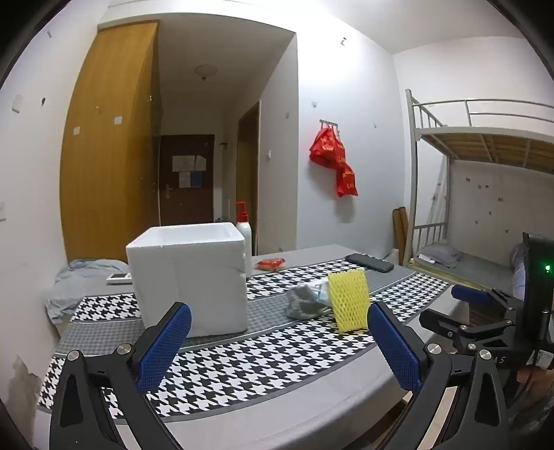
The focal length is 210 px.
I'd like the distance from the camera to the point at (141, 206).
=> Somewhere near 1.74 metres.
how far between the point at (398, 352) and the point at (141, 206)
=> Just about 2.21 metres.
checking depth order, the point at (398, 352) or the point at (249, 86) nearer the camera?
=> The point at (398, 352) is closest.
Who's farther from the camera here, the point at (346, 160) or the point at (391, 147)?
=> Farther: the point at (391, 147)
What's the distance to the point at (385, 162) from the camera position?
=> Approximately 2.04 metres.
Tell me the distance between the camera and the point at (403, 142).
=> It's roughly 2.15 metres from the lens.
